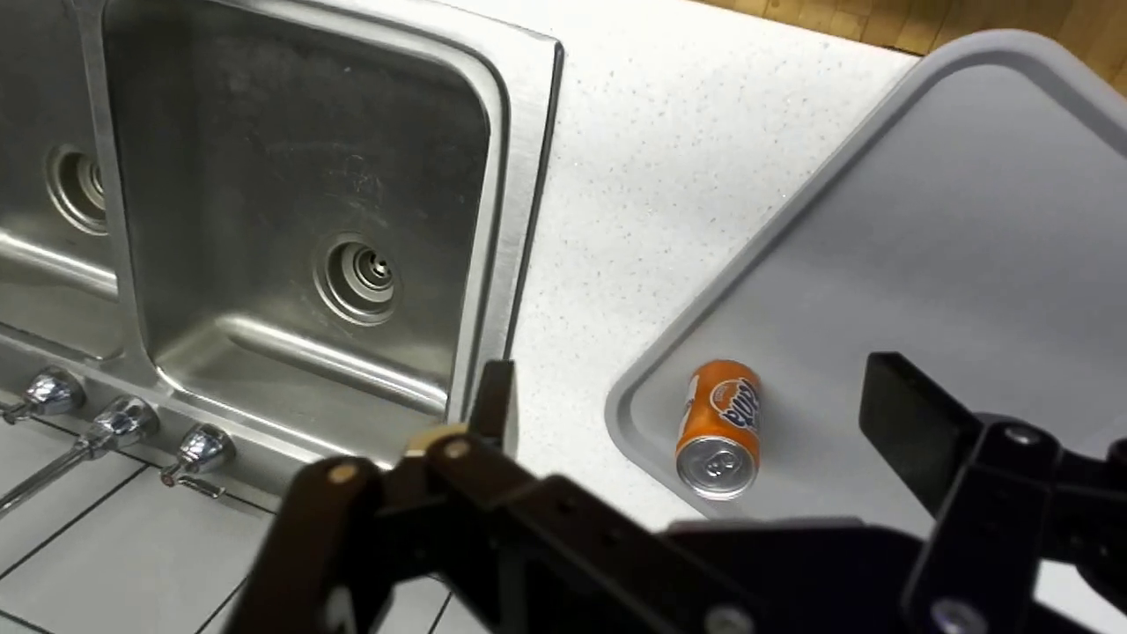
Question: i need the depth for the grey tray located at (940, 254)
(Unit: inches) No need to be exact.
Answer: 18 inches.

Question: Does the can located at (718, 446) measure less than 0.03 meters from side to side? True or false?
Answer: False.

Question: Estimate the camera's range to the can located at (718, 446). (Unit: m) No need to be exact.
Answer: 0.44 meters.

